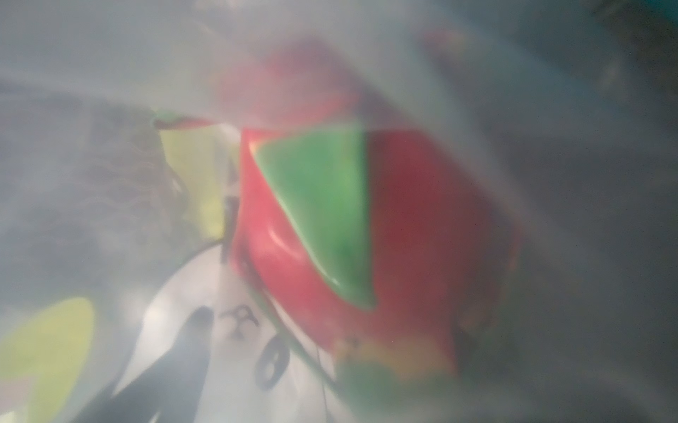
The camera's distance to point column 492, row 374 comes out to 69 millimeters.
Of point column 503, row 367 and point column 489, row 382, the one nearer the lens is point column 489, row 382.
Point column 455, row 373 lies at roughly 84 millimeters from the camera.
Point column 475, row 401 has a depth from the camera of 80 millimeters.
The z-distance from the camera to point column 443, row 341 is 85 millimeters.
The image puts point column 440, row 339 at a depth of 85 millimeters.
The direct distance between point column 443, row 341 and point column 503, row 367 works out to 32 millimeters.
